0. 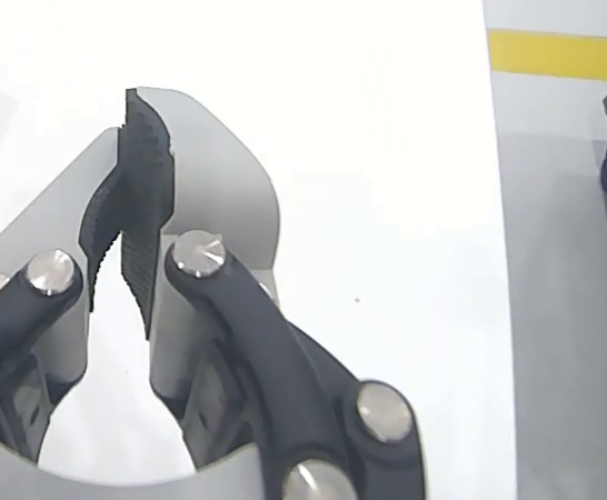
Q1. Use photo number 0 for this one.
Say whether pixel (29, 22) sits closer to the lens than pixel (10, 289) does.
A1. no

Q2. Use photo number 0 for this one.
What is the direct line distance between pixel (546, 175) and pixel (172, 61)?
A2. about 33.0 inches

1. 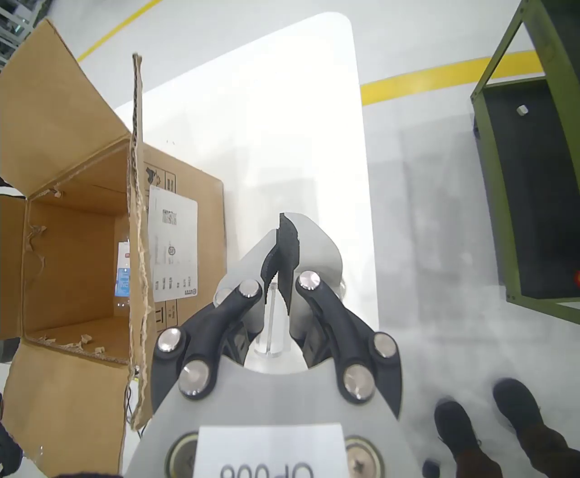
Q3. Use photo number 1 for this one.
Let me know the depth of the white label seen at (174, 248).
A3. about 10.3 inches

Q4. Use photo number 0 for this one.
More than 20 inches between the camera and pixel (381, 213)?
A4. no

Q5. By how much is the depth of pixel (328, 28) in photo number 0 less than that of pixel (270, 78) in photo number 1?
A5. 2.1 inches

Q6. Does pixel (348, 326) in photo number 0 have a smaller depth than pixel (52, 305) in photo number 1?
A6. yes

